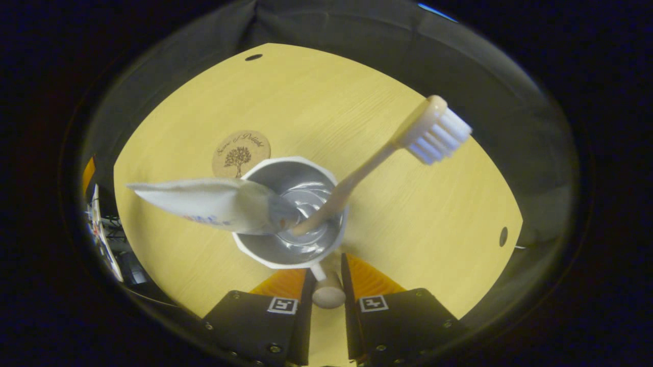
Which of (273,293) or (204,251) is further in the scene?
(204,251)

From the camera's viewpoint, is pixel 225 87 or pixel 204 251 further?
pixel 225 87

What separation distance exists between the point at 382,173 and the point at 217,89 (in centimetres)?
42.2

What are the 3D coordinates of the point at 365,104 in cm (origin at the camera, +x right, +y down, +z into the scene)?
(7.3, -17.6, 22.9)

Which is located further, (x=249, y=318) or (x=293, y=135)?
(x=293, y=135)

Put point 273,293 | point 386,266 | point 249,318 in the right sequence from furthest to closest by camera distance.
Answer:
point 386,266
point 273,293
point 249,318

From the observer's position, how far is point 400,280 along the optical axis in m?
0.167

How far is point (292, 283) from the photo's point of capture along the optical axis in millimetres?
96

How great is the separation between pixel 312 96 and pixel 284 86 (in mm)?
73

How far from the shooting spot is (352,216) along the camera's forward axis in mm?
188

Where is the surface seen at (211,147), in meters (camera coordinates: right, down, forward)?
(-0.176, -0.096, 0.218)

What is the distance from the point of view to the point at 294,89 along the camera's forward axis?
0.244 m

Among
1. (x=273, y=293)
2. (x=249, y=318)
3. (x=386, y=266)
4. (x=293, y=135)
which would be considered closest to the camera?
(x=249, y=318)

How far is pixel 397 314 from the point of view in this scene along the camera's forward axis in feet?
0.170

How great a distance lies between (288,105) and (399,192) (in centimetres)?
22.8

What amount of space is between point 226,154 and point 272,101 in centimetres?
13.3

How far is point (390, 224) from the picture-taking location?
18.3 cm

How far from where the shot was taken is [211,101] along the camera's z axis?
0.817 ft

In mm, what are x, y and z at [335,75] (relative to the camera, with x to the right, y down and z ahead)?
(30, -286, 254)

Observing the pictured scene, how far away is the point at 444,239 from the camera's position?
17.6 cm

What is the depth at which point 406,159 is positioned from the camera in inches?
8.03

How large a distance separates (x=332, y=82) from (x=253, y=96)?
15.4 cm

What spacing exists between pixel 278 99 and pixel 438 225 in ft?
1.100
